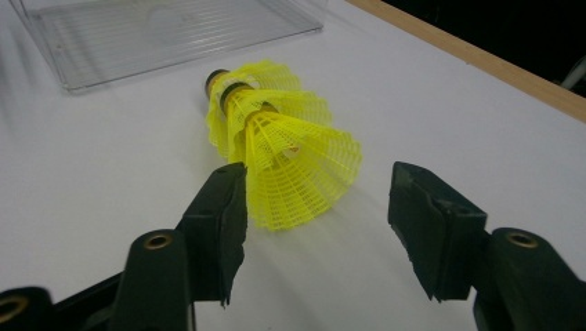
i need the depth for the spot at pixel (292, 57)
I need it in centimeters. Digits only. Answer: 28.8
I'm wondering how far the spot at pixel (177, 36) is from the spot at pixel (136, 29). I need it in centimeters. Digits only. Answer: 4.2
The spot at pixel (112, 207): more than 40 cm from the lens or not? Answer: no
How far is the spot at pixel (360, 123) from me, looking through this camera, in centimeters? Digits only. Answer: 23.3
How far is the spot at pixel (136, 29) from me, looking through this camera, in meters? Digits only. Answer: 0.293
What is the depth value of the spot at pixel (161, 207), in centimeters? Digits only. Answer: 16.8
